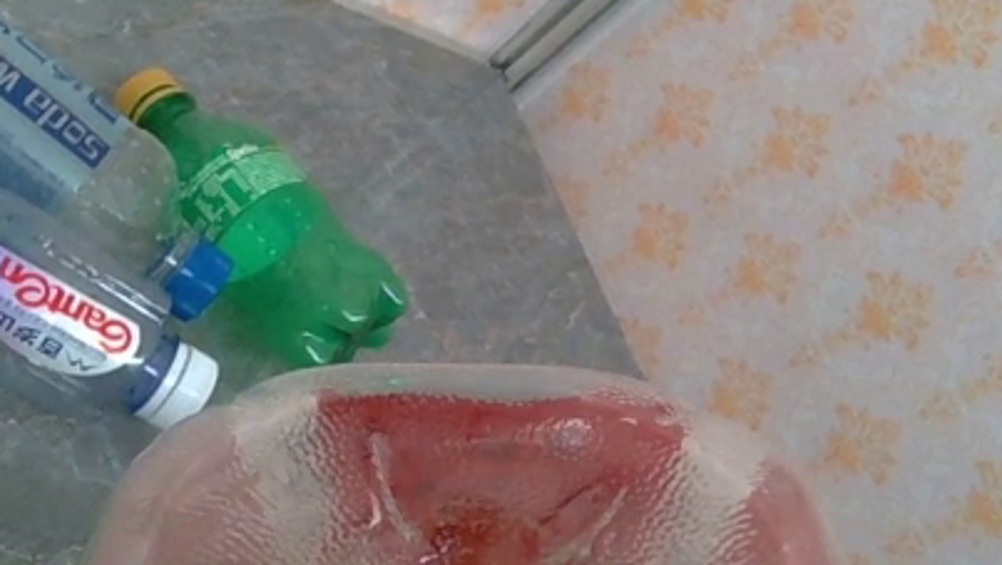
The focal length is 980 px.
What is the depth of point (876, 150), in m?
0.67
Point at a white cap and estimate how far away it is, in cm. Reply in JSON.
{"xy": [185, 387], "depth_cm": 34.7}
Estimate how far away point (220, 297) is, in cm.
43.7
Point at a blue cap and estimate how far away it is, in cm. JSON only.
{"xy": [202, 275], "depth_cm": 38.0}
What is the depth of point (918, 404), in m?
0.64
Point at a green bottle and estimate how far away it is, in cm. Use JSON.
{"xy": [312, 292], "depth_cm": 40.0}
